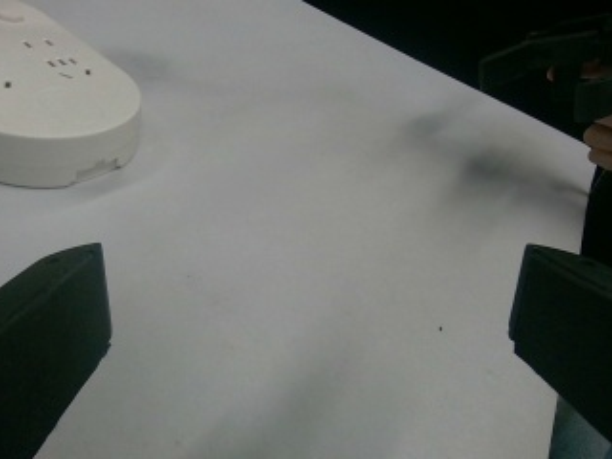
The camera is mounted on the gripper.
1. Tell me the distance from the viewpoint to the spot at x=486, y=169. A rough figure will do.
Around 39 cm.
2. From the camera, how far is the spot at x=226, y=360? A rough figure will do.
The spot at x=226, y=360 sits about 17 cm away.
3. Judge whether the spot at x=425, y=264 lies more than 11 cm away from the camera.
Yes
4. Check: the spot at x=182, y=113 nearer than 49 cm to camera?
Yes
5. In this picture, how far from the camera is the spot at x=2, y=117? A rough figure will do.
Depth: 18 cm.
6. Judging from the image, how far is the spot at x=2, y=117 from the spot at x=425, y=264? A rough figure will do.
Around 24 cm, point to point.
